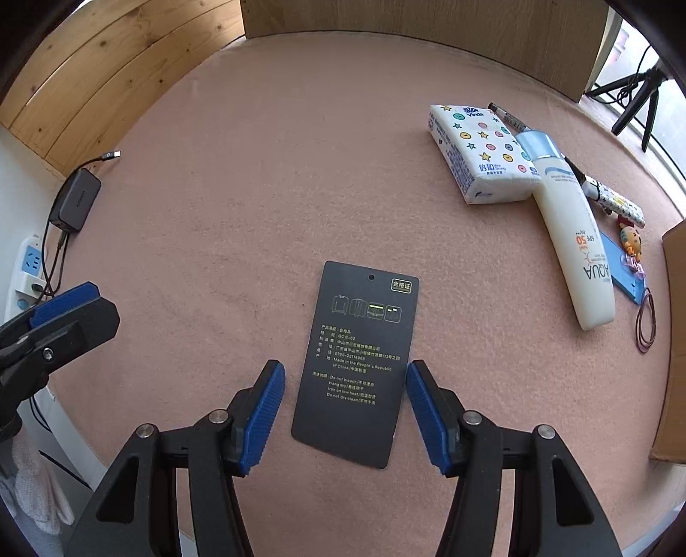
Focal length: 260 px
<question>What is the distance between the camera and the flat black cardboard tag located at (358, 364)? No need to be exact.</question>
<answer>12 cm</answer>
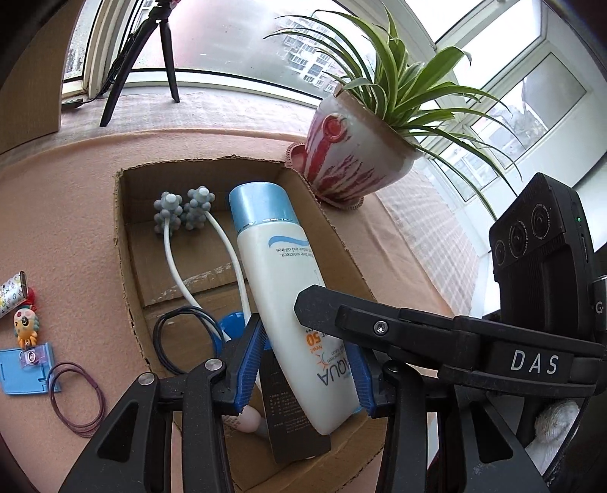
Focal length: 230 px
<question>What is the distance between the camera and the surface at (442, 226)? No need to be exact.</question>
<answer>65 cm</answer>
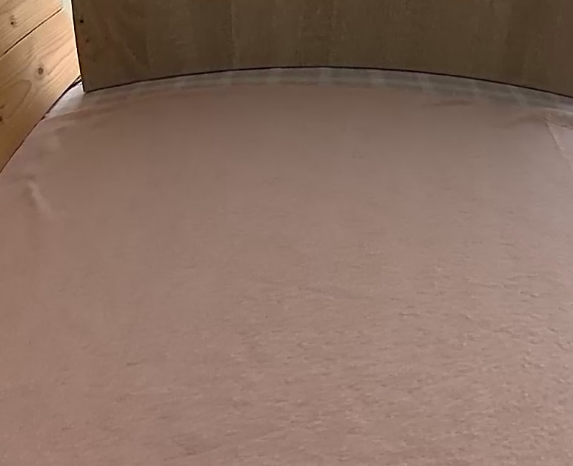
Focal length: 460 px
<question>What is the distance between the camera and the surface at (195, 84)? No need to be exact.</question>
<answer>44 cm</answer>
